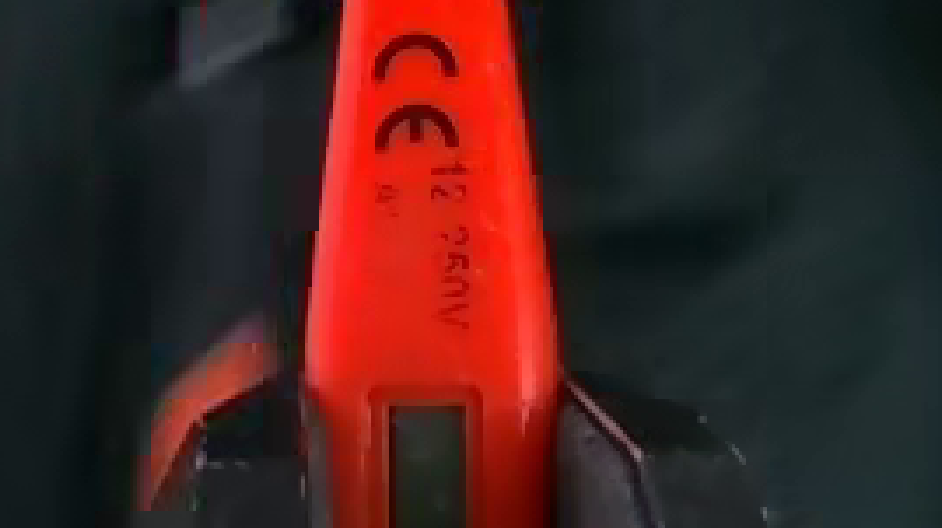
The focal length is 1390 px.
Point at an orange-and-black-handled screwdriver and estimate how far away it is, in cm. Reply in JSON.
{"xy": [432, 351], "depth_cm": 8.9}
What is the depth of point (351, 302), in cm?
9.1
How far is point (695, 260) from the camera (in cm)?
17.8
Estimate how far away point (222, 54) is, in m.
0.182
